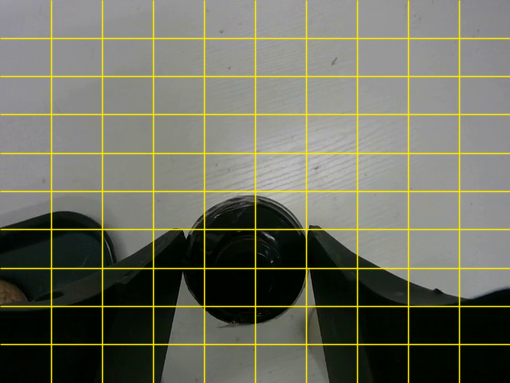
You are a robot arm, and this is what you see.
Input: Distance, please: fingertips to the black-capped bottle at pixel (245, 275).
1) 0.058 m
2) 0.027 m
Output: 2) 0.027 m
